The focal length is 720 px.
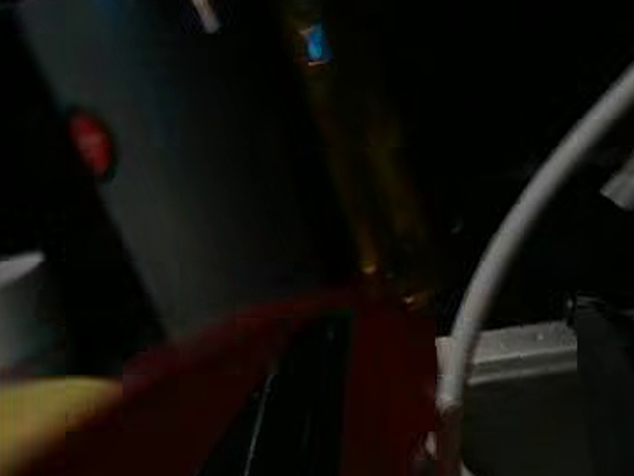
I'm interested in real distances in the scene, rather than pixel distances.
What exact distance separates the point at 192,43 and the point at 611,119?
0.222 meters

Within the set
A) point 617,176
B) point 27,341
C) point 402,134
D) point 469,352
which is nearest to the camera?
point 469,352

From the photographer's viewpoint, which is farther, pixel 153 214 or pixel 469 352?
pixel 153 214

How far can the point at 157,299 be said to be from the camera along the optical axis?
0.461 metres

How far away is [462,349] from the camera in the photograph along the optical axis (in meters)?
0.324

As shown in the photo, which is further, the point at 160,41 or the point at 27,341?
the point at 27,341

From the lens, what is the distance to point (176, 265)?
433mm

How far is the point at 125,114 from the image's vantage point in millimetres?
399

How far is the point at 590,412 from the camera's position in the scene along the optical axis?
0.315ft

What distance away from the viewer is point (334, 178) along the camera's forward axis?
1.424ft

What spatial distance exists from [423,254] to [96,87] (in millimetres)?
212

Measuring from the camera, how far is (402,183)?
0.431 meters

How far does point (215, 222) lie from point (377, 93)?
120 mm

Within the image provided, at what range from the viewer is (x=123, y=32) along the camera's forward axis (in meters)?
0.383

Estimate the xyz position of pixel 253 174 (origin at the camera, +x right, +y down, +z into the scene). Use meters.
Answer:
(-0.037, -0.038, 0.421)

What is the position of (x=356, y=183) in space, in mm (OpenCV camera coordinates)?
(24, -34, 429)

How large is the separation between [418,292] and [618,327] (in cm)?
36.7

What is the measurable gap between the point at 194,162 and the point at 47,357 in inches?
8.22

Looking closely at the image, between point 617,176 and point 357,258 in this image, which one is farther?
point 357,258

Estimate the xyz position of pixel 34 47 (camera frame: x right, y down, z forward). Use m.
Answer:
(-0.156, -0.107, 0.413)

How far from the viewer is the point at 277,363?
89 mm

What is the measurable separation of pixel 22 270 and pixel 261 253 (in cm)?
19.6

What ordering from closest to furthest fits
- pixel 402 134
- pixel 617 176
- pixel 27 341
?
pixel 617 176
pixel 402 134
pixel 27 341
